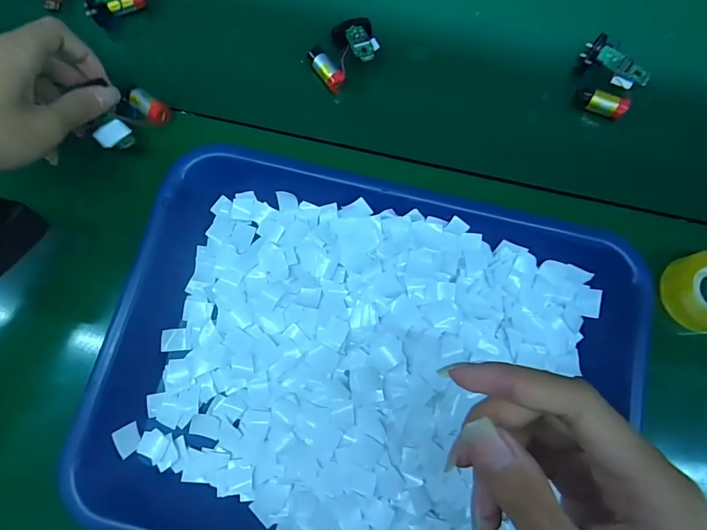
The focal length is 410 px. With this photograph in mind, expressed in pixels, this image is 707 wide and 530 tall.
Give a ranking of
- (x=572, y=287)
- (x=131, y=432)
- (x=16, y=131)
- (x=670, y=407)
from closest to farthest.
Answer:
(x=16, y=131), (x=131, y=432), (x=572, y=287), (x=670, y=407)

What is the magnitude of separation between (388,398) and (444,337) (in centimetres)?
5.3

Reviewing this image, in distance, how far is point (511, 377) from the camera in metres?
0.156

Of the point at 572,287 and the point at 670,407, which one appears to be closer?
the point at 572,287

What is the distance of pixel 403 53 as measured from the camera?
13.82 inches

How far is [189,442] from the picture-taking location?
0.271 m

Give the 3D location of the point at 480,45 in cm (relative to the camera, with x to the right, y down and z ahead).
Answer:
(10.8, -18.7, 34.5)

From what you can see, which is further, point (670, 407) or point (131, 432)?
point (670, 407)

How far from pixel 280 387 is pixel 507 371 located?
164 mm

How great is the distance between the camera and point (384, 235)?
0.284 metres

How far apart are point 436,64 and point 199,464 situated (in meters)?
0.358

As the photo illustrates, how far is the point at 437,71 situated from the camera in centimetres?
35.0

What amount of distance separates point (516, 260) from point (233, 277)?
203 millimetres

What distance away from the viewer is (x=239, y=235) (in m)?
0.303

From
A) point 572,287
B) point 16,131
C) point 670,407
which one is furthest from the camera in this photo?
point 670,407

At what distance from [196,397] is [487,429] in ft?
0.675

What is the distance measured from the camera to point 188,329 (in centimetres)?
28.8

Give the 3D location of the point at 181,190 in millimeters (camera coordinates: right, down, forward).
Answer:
(-120, -52, 283)

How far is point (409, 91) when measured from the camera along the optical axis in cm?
36.2

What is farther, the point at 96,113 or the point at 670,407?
the point at 670,407

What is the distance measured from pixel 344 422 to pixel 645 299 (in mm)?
211

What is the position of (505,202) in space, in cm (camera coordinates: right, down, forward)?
(14.6, -6.1, 39.1)

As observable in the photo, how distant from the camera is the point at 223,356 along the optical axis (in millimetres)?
281
